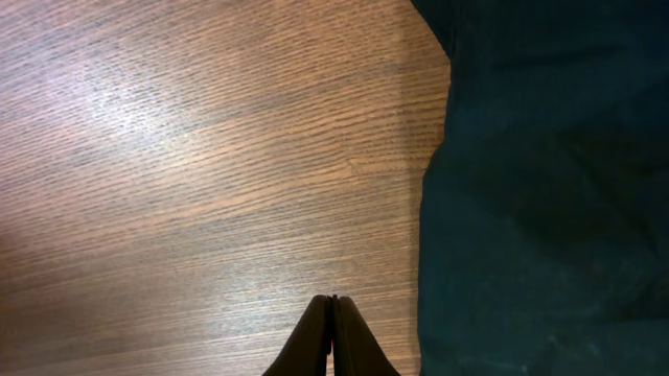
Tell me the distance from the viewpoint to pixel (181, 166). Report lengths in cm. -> Approximately 18.7cm.
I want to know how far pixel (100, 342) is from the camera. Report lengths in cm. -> It's 23.9cm away.
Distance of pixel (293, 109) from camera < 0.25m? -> Yes.
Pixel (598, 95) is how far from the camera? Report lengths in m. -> 0.135m, roughly.
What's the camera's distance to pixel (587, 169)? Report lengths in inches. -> The depth is 6.0in.
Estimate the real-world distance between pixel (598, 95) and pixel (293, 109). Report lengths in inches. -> That's roughly 5.2in.
